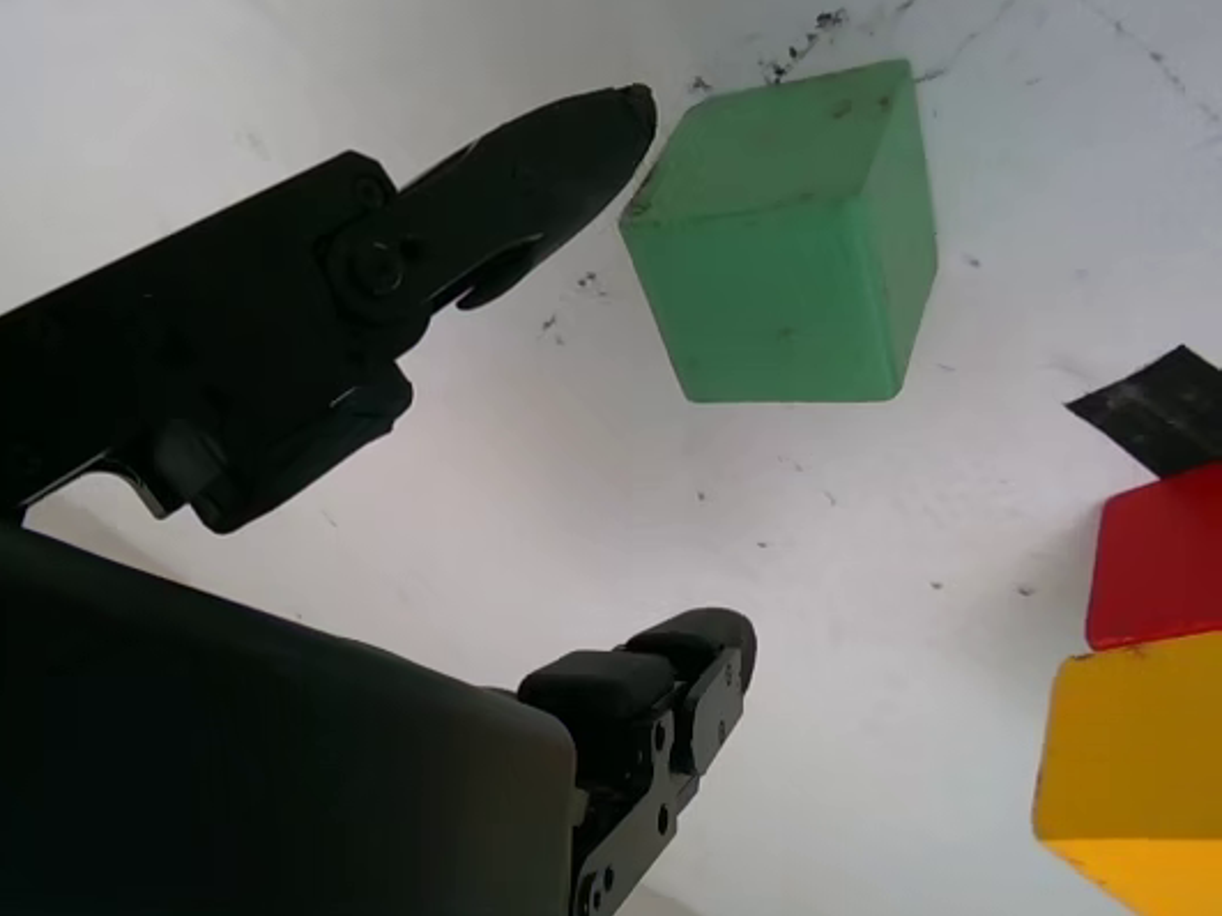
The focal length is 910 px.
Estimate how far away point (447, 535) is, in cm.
42.4
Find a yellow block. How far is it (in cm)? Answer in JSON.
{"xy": [1138, 790], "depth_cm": 17.8}
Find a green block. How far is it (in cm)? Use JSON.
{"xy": [790, 231], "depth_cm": 16.2}
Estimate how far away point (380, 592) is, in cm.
51.2
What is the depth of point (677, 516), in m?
0.33
